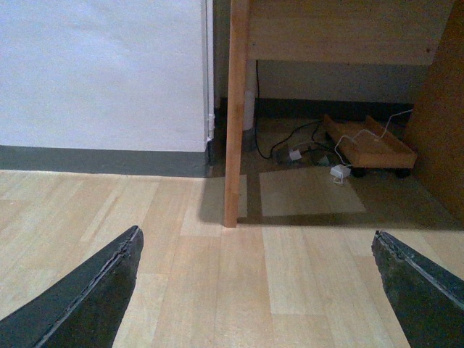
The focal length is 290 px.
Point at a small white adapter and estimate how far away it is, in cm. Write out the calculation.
Position in the image: (341, 172)
Edges: (332, 167), (349, 176)
Span in pixels = √((349 − 332)² + (176 − 167)²) = 19 px
Real span ≈ 7.3 cm
Depth = focal length × real span / span in pixels = 290 × 7.3 / 19 = 111.4 cm
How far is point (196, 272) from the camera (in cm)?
74.8
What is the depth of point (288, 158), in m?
1.266
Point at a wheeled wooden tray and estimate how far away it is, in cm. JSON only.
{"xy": [370, 151], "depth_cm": 114.6}
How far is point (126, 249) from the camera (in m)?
0.086
